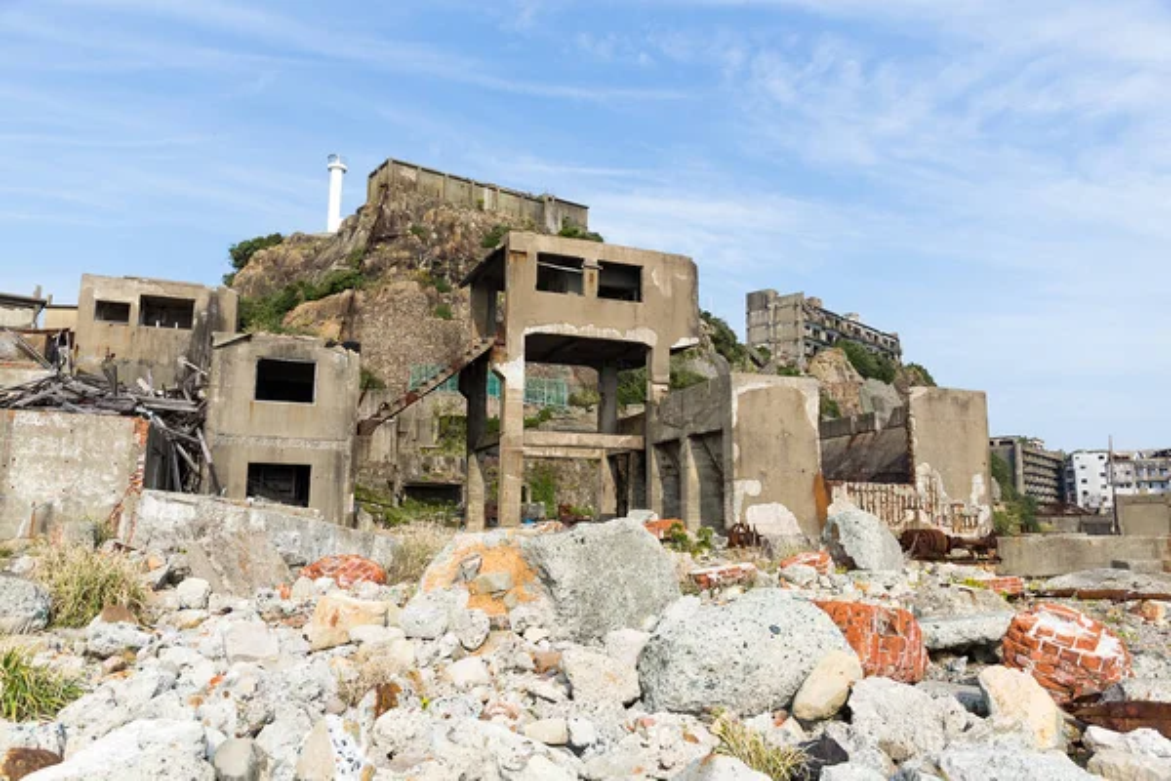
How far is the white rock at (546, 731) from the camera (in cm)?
572.7
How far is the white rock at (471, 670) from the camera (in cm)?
675.8
